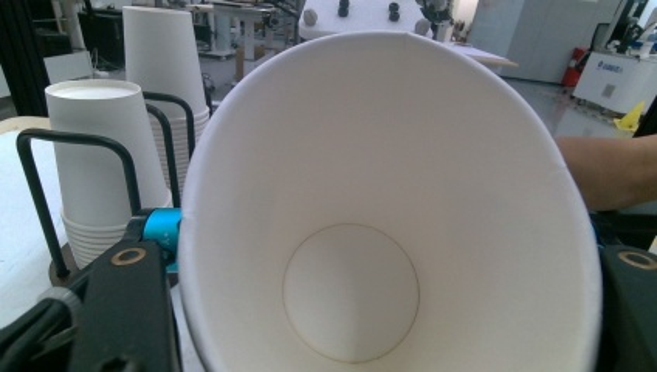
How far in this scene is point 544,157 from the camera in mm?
76

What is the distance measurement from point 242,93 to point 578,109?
15.944 feet

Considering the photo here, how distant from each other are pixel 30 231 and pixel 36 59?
3.733 ft

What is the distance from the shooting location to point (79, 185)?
0.224 m

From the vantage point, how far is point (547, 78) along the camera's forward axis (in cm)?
455.9

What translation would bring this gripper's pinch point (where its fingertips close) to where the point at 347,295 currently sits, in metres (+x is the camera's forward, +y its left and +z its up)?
(0.001, 0.003, -0.030)

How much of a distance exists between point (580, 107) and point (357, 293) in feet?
16.408

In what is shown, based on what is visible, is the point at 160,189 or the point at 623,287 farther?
the point at 160,189

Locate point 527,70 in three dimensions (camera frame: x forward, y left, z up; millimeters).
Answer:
(4593, -2735, 1590)

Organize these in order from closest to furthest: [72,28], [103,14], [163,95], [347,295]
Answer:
[347,295]
[163,95]
[72,28]
[103,14]

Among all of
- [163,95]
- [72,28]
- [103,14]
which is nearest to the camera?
[163,95]

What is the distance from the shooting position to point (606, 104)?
11.811ft

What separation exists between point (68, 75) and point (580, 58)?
542.1 centimetres

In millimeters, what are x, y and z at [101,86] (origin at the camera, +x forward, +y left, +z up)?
(234, 159, 70)

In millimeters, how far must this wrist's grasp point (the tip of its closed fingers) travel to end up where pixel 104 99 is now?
188

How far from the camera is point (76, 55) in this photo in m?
2.081

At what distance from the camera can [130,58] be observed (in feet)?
0.950

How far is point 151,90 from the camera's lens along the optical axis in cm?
29.3

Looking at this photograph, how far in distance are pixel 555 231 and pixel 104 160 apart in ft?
0.804

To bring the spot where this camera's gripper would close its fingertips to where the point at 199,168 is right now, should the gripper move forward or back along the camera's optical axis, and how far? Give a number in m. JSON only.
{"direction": "back", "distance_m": 0.039}

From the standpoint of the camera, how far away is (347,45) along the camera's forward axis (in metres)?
0.087

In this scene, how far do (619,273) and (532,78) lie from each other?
18.125 feet

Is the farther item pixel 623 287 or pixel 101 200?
pixel 101 200

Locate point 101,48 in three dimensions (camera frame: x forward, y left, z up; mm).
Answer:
(2860, 1950, 1178)

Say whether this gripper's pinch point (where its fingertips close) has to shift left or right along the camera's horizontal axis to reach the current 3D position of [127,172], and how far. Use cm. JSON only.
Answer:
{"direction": "left", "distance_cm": 14.0}

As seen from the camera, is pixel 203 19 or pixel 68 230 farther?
pixel 203 19

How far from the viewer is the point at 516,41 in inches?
175.58
